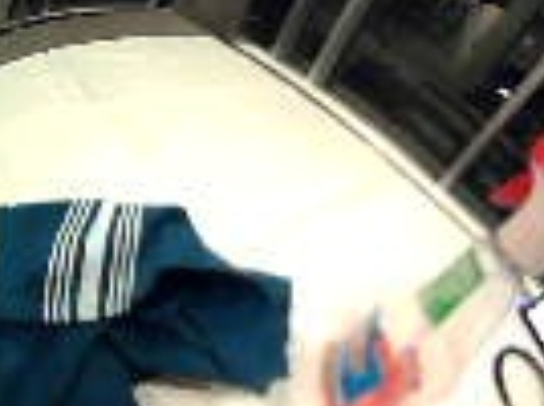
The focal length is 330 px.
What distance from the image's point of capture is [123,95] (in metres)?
0.503

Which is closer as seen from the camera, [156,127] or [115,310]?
[115,310]

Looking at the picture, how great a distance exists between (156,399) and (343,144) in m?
0.640

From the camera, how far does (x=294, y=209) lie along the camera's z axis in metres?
0.477

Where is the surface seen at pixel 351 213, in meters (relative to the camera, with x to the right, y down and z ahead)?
(0.130, 0.016, 0.541)

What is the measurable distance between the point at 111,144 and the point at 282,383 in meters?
0.353

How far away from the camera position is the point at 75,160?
1.183 feet

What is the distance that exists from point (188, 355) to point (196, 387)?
0.033 m

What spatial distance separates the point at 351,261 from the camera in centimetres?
45.1

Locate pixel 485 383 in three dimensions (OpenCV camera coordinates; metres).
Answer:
(0.323, 0.272, 0.382)

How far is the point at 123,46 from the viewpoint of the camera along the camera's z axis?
0.638 metres

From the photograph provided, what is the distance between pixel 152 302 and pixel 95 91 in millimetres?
385

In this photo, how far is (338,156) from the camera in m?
0.681

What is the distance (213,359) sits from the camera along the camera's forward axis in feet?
0.825

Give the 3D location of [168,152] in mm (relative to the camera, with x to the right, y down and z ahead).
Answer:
(-142, -72, 446)

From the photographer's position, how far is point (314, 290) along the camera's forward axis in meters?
0.381

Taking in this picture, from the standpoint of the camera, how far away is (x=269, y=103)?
2.357 ft

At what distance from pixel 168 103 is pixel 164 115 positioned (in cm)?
4.3

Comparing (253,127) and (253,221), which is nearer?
(253,221)

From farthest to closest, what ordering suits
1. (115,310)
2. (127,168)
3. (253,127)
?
(253,127)
(127,168)
(115,310)

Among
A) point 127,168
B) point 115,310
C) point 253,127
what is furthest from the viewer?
point 253,127

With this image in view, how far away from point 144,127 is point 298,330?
13.78 inches

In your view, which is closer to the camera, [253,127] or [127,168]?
[127,168]
